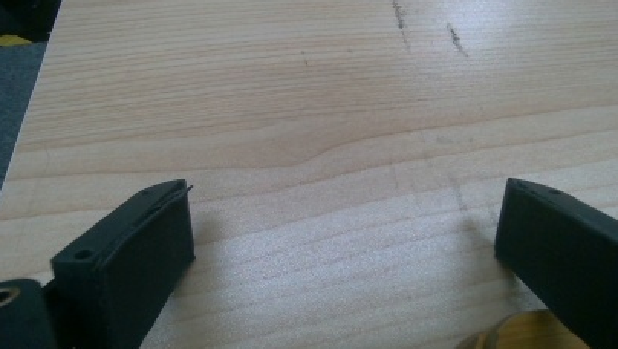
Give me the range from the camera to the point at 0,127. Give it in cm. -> 80.0 cm
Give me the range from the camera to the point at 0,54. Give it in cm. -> 98.6 cm
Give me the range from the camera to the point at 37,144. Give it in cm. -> 11.5 cm
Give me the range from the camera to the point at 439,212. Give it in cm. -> 10.3 cm
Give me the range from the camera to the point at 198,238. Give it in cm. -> 10.0 cm
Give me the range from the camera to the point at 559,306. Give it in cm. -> 7.0 cm
